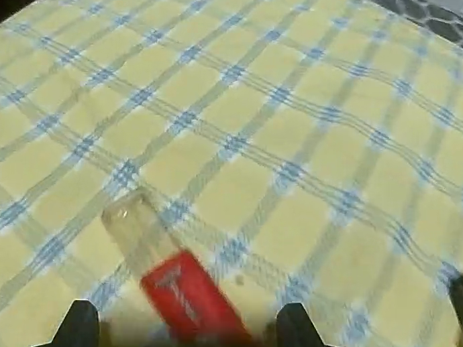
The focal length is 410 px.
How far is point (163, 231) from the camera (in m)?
0.16
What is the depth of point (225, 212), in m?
0.17
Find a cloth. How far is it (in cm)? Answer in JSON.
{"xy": [330, 155], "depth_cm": 18.5}
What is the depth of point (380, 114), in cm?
19.9
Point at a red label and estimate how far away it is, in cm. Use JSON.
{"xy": [181, 287], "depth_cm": 14.0}
